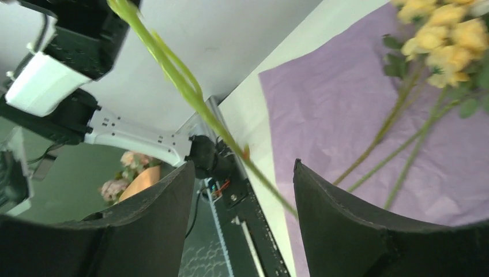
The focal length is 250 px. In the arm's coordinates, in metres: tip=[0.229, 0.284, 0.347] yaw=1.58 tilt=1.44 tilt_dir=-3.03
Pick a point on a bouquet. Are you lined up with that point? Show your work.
Bouquet: at (439, 59)
Where the gripper would land if lowered vertically: (387, 232)
Gap right in the picture ≈ 0.142 m
Gap up in the picture ≈ 0.224 m
Picture right, in the arm's axes = (cos(yaw), sin(yaw)) = (cos(1.58), sin(1.58)) = (-0.009, 1.000)
Picture up, in the arm's axes = (-sin(yaw), cos(yaw)) = (-1.000, -0.009)
Move = gap right · picture right + gap up · picture up = 0.142 · (-0.009, 1.000) + 0.224 · (-1.000, -0.009) = (-0.225, 0.140) m
New position = tip + move = (0.229, 0.284) + (-0.225, 0.140) = (0.004, 0.424) m
Length of the move = √((-0.225)² + 0.140²) = 0.265 m
Lined up (within 0.02 m)? 0.265 ≥ 0.02, so no
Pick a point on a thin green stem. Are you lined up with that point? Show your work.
Thin green stem: at (428, 123)
Where the gripper would land if lowered vertically: (387, 232)
Gap right in the picture ≈ 0.100 m
Gap up in the picture ≈ 0.155 m
Picture right, in the arm's axes = (cos(yaw), sin(yaw)) = (cos(1.58), sin(1.58)) = (-0.009, 1.000)
Picture up, in the arm's axes = (-sin(yaw), cos(yaw)) = (-1.000, -0.009)
Move = gap right · picture right + gap up · picture up = 0.100 · (-0.009, 1.000) + 0.155 · (-1.000, -0.009) = (-0.156, 0.099) m
New position = tip + move = (0.229, 0.284) + (-0.156, 0.099) = (0.073, 0.383) m
Length of the move = √((-0.156)² + 0.099²) = 0.185 m
Lined up (within 0.02 m)? 0.185 ≥ 0.02, so no
